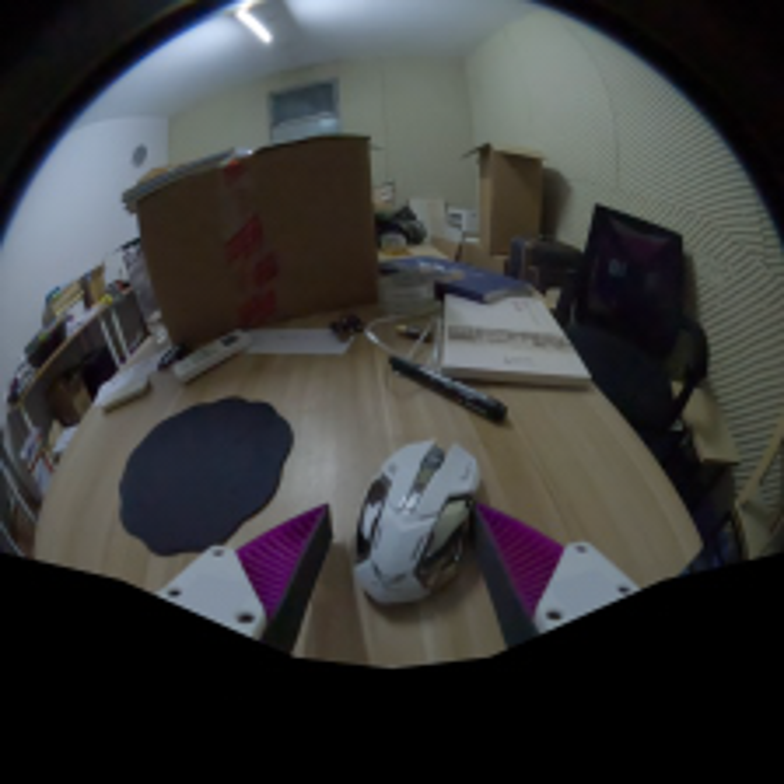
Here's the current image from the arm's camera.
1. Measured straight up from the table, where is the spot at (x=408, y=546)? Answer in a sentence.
Its height is 5.9 cm.
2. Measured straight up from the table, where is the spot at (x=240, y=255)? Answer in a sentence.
It's 13.3 cm up.
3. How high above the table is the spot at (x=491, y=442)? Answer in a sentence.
Its height is 0.0 cm.
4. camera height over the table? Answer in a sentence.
It's 19.7 cm up.
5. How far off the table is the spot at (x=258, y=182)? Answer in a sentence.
It's 25.0 cm up.
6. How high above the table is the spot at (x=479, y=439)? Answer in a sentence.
It's 0.0 cm up.
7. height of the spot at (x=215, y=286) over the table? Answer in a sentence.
It's 9.4 cm up.
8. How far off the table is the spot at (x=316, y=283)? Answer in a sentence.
It's 5.4 cm up.
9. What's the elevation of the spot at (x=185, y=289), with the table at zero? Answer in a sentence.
Its height is 10.7 cm.
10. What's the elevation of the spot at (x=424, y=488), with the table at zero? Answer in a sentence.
It's 6.6 cm up.
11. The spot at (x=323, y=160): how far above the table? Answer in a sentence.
It's 26.4 cm up.
